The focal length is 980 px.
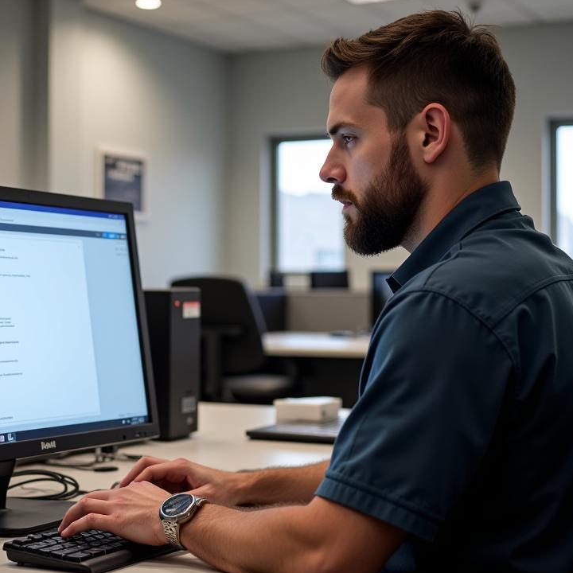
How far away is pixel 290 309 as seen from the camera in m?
5.96

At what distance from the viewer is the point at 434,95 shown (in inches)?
46.2

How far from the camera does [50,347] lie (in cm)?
132

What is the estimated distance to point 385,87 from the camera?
3.92 ft

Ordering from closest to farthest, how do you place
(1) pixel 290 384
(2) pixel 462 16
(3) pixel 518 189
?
(2) pixel 462 16
(1) pixel 290 384
(3) pixel 518 189

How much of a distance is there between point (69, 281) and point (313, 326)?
452cm

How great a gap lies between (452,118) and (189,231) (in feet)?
22.0

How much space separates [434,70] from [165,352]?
0.98 m

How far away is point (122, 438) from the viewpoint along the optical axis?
4.67 feet

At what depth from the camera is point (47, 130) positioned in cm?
616

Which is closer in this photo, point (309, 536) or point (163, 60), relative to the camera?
point (309, 536)

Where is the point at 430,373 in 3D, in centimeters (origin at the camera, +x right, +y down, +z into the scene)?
(14, 8, 94)

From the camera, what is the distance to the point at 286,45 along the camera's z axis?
316 inches

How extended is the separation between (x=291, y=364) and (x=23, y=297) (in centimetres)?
377

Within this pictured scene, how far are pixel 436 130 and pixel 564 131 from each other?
260 inches

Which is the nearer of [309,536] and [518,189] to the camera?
[309,536]

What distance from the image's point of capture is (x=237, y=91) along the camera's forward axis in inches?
330

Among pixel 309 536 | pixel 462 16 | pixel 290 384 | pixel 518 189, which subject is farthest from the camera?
pixel 518 189

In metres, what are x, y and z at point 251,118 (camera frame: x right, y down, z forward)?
(-0.29, -1.42, 8.31)

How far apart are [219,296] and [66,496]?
3231 millimetres

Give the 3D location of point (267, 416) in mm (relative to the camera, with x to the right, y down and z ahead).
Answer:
(-46, 304, 2292)

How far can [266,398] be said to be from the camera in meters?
4.85

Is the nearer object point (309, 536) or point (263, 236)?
point (309, 536)
